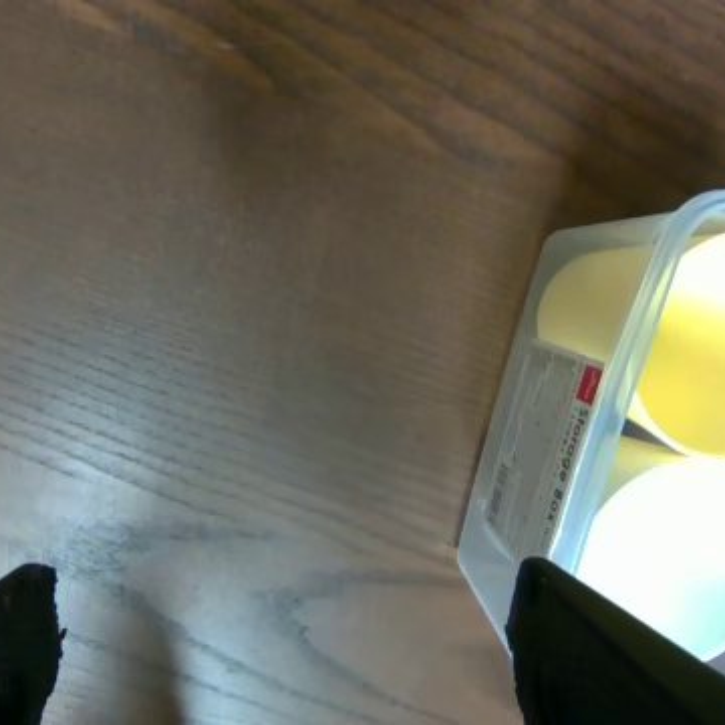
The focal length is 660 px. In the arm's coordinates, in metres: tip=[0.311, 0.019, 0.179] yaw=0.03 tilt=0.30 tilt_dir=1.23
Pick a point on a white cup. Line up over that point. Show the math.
White cup: at (683, 546)
Where the gripper would land: (219, 365)
Offset right in the picture: about 0.154 m
Offset up in the picture: about -0.049 m
Picture right, in the arm's axes = (cos(yaw), sin(yaw)) = (cos(0.03), sin(0.03)) = (1.000, 0.030)
Picture up, in the arm's axes = (-sin(yaw), cos(yaw)) = (-0.030, 1.000)
Move = offset right * picture right + offset up * picture up = 0.154 * (1.000, 0.030) + (-0.049) * (-0.030, 1.000) = (0.155, -0.044) m
Target = tip + move = (0.311, 0.019) + (0.155, -0.044) = (0.466, -0.025) m
Length of the move = sqrt(0.155^2 + (-0.044)^2) = 0.161 m
Lined up to begin with (within 0.02 m)? 0.161 >= 0.02, so no
